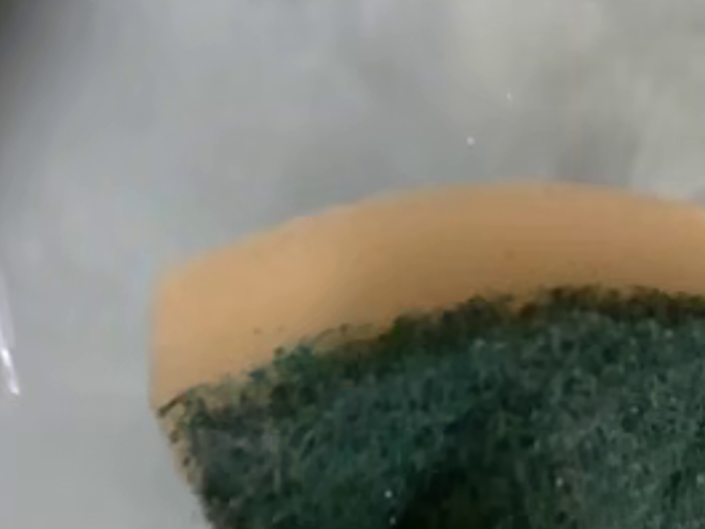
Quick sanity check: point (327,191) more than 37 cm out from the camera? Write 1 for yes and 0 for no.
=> 0
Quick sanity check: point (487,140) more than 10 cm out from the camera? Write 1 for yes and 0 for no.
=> 1
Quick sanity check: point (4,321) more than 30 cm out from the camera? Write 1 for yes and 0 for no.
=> 0
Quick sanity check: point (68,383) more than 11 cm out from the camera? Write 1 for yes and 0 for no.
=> 1
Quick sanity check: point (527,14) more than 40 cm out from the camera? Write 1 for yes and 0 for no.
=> 0
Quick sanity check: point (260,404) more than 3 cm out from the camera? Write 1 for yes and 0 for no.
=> 1
